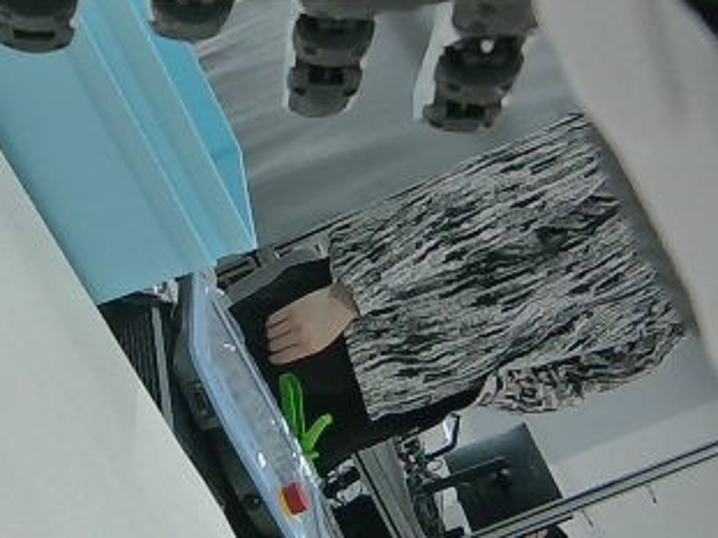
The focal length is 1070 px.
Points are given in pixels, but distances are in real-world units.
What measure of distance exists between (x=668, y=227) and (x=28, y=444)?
0.482m

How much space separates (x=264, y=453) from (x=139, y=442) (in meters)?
0.308

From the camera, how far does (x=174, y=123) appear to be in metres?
0.678

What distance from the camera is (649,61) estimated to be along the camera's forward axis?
79 mm

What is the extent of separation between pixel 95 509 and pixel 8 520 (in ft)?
0.364

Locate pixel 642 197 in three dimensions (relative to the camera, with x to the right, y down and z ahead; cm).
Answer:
(2.2, -0.6, 8.7)

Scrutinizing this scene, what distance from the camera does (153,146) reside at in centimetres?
68.3

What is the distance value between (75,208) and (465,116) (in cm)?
56.2

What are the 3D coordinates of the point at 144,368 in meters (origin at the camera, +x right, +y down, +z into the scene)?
(-0.182, 0.085, 0.892)

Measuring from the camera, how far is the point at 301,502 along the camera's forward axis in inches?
39.01

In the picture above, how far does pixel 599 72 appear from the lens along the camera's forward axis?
83mm

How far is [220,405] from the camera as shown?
2.988 feet

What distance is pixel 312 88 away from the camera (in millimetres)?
169

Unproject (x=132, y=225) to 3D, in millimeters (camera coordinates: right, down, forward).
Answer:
(-151, -30, 704)

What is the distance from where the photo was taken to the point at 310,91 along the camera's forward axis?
0.169m

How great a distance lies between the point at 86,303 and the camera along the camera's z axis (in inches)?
27.73
